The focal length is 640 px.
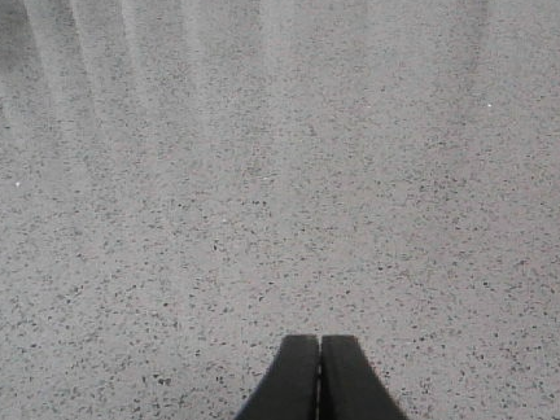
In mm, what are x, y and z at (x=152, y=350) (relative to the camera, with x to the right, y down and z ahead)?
(-65, 72, 332)

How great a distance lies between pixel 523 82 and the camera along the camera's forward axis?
514mm

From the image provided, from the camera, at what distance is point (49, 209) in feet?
1.38

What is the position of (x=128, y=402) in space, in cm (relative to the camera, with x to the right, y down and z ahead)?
(-7.2, 9.2, 31.0)

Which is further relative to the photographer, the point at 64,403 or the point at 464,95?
the point at 464,95

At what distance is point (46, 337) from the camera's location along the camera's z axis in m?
0.34

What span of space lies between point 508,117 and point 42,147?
1.127 feet

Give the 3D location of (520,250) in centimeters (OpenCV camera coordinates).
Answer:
(14.4, 2.4, 37.4)

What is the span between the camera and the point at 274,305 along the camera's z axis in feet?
1.15

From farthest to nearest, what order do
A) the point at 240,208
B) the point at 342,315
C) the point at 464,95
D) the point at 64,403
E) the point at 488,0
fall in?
the point at 488,0
the point at 464,95
the point at 240,208
the point at 342,315
the point at 64,403

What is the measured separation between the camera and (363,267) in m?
0.37

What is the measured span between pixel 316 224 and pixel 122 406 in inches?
6.19

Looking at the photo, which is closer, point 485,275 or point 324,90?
point 485,275

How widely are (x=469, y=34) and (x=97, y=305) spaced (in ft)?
1.34

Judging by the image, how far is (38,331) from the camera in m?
0.34

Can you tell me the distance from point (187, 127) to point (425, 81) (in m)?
0.20

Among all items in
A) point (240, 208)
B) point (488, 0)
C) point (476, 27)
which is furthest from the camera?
point (488, 0)

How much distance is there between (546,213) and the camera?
15.64 inches

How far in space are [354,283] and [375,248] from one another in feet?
0.10

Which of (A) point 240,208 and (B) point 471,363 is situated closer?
(B) point 471,363

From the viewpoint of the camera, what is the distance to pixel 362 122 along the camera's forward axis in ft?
1.57

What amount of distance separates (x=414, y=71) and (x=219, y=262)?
0.26 m

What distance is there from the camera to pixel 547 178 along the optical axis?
42.3 cm
